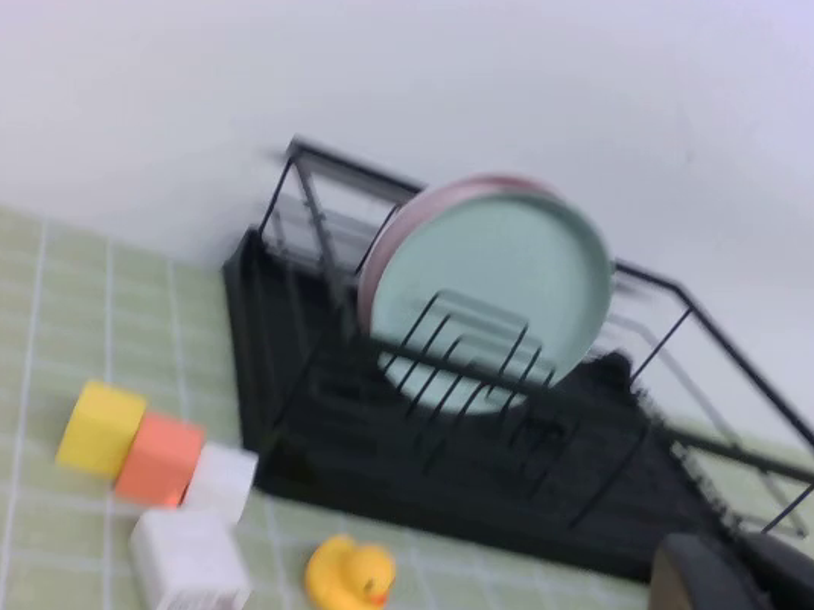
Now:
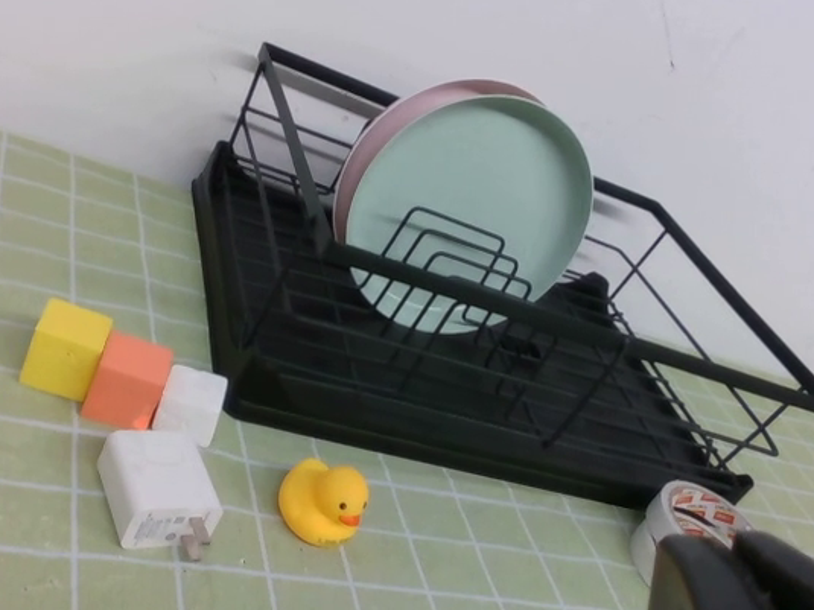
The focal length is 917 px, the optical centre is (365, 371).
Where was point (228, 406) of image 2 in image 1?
[257, 485]
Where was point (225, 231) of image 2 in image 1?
[255, 313]
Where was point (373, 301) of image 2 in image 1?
[398, 382]
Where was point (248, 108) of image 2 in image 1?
[279, 196]
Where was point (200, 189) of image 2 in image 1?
[231, 272]
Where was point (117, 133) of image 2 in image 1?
[154, 220]
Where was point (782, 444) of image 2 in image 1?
[813, 524]
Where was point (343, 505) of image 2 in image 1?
[369, 586]
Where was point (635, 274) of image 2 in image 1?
[658, 354]
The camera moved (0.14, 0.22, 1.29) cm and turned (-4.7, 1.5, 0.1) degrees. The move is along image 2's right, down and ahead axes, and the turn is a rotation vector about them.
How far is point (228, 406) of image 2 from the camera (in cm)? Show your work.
Same point in image 1: (257, 485)
Lens distortion: small
Without the rotation = (257, 485) rotated by (4.7, -1.5, -0.1) degrees = (234, 410)
Shift in x = 234 - 228 = 6 px, too small to triangulate
Depth ~ 55.1 cm
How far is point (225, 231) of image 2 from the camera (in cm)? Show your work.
Same point in image 1: (255, 313)
Lens distortion: small
Without the rotation = (255, 313) rotated by (4.7, -1.5, -0.1) degrees = (229, 237)
Shift in y = 237 - 231 = 6 px, too small to triangulate
Depth ~ 68.2 cm
